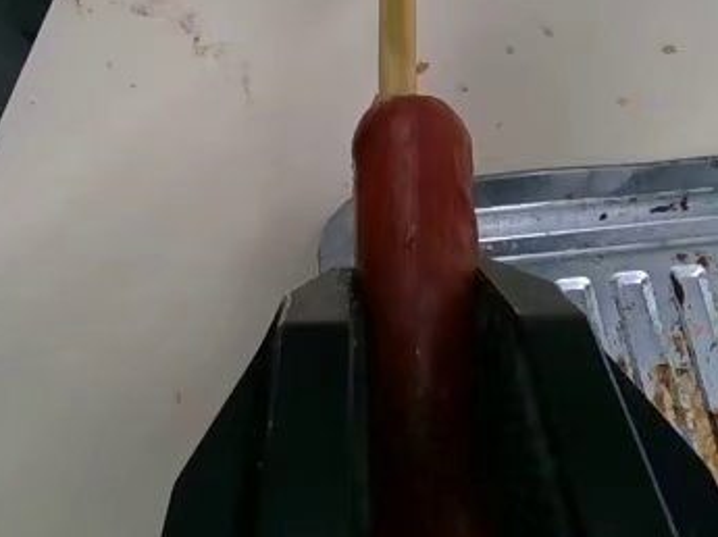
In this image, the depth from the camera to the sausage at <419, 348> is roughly 8.4cm.
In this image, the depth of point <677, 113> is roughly 19.5cm.
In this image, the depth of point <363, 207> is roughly 9.1cm.
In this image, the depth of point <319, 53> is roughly 19.0cm.
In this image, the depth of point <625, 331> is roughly 16.9cm.
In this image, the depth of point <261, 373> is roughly 7.6cm.
